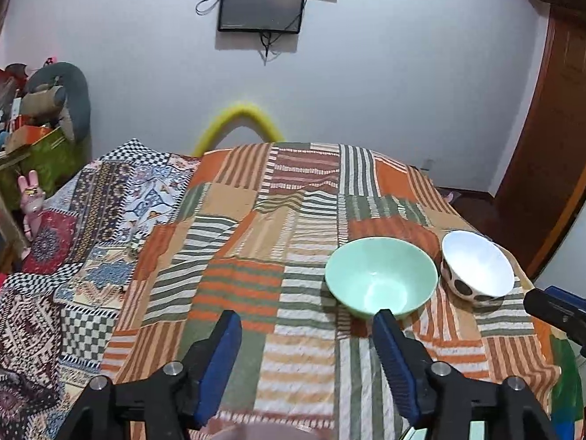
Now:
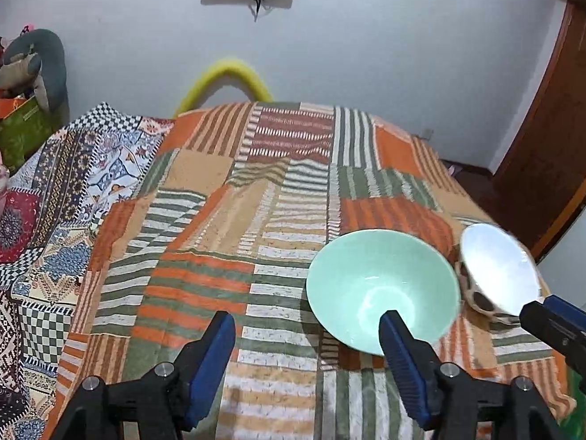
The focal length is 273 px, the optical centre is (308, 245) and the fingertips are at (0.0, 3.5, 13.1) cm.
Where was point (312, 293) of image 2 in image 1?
[330, 282]
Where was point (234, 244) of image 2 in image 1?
[267, 253]
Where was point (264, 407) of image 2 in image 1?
[295, 365]
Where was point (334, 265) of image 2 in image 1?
[345, 262]
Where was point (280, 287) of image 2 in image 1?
[305, 281]
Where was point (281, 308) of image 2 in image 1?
[307, 296]
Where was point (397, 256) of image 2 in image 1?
[392, 255]
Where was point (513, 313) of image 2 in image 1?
[493, 295]
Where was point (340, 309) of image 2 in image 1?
[350, 294]
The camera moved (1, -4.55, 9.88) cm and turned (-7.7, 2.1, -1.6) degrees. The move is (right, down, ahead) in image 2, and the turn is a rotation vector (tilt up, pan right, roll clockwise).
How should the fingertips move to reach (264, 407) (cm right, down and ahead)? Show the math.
In image 1: (295, 365)
Lens distortion: too large to triangulate
Depth by eye ~ 20.4 cm
Right of the camera ~ -3.9 cm
Down from the camera ~ 14.0 cm
Offset = (right, down, depth) - fingertips = (-3.9, 14.0, 20.4) - (0.0, 3.5, 13.1) = (-3.9, 10.5, 7.3) cm
Is that point where the fingertips would close? no
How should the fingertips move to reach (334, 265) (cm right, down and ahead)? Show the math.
In image 1: (345, 262)
Lens distortion: small
Corrected for the turn = (345, 262) rotated by (7.7, -2.1, 1.6) degrees = (335, 226)
Disparity in y = 226 - 265 = -39 px
Pixels from centre = 226 - 245 = -19 px
Depth = (focal length * move down - pixels from centre * move ahead) / disparity = (273 * (-4.55) - (-19) * 9.88) / (-39) = (-1242.15 - (-187.72)) / (-39) = -1054.43 / (-39) = 27.0 cm
Right of the camera = (x - centre x) * depth / focal length = (334 - 308) * 27.0 / 273 = 2.6 cm
Down from the camera = (y - centre y) * depth / focal length = (265 - 245) * 27.0 / 273 = 2.0 cm
Offset = (right, down, depth) - fingertips = (2.6, 2.0, 27.0) - (0.0, 3.5, 13.1) = (2.6, -1.5, 13.9) cm
Is that point where the fingertips would close? no
